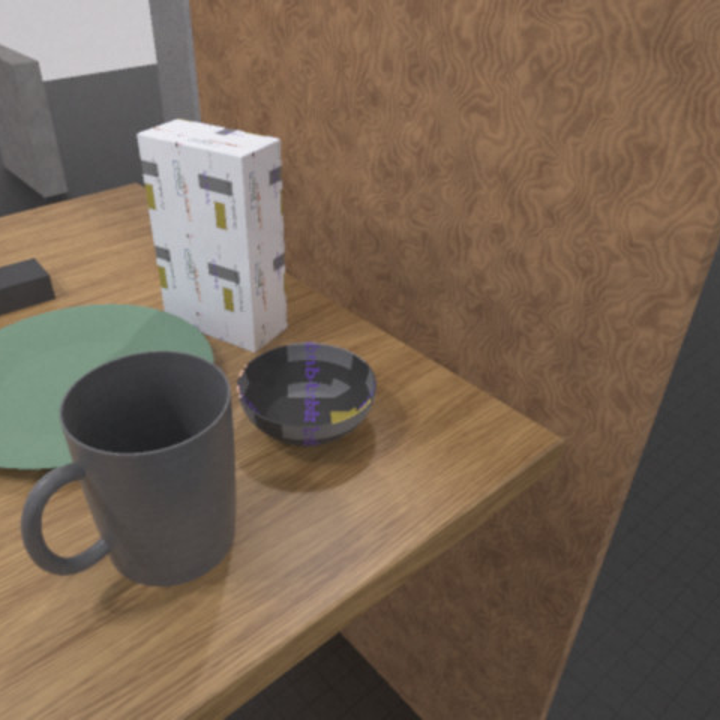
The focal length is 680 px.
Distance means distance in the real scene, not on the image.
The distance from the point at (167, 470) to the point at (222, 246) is 25.6 centimeters.
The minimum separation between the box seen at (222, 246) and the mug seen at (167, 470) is 15.9 centimeters.
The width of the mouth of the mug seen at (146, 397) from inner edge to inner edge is 8.8 centimeters.
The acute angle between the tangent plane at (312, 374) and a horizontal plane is 53 degrees.
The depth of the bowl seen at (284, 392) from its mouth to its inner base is 3.4 centimeters.
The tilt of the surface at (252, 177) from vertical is 0 degrees.
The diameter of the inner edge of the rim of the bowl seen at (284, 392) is 9.9 centimeters.
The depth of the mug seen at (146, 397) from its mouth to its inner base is 10.5 centimeters.
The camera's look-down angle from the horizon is 35 degrees.
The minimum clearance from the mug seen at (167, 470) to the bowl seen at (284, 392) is 4.4 centimeters.
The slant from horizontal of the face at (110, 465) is 90 degrees.
